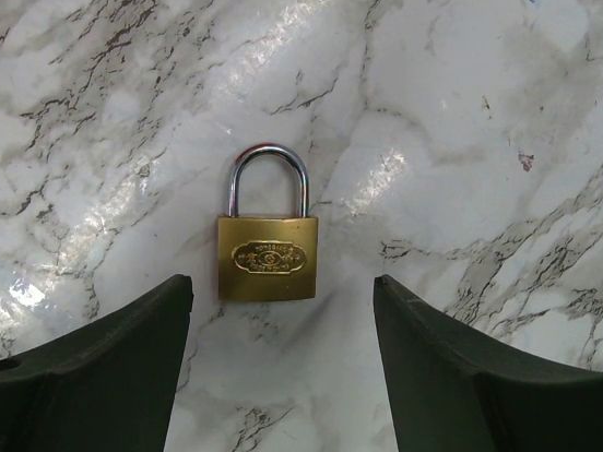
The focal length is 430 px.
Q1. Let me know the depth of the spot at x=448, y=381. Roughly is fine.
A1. 8 centimeters

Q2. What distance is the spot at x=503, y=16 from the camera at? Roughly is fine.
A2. 17 centimeters

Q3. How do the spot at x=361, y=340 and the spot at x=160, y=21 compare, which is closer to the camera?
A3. the spot at x=160, y=21

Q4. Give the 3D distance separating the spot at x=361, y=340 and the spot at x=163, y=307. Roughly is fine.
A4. 9 centimeters

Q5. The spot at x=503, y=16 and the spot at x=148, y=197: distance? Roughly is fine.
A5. 16 centimeters

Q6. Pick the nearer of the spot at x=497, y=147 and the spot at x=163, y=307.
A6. the spot at x=163, y=307

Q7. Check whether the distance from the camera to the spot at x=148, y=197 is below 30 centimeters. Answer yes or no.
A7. yes

